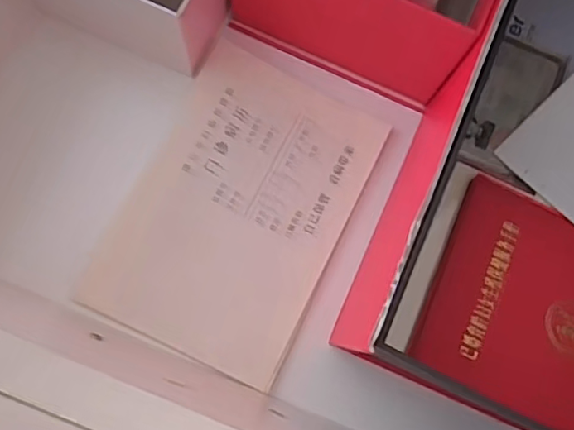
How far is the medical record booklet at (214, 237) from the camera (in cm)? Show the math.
Opposite edges: (300, 82), (169, 346)
True span ≈ 18.8 cm
Span in the image = sqrt((300 - 169)^2 + (346 - 82)^2) = 295 px
Focal length ≈ 570 px
Distance from the camera = focal length * true span / span in the image = 570 * 18.8 / 295 = 36.3 cm
